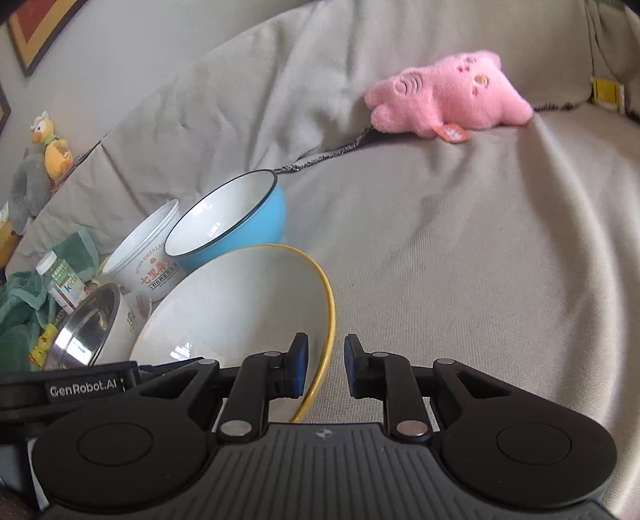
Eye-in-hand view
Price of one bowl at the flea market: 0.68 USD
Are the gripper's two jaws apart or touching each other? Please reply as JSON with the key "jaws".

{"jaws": "apart"}

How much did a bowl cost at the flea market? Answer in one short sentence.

One bowl cost 0.68 USD.

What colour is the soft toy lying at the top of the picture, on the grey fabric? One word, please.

Pink

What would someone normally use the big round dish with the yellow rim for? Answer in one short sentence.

It is normally used for holding or serving food.

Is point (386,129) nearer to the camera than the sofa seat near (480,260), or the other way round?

The sofa seat near (480,260)

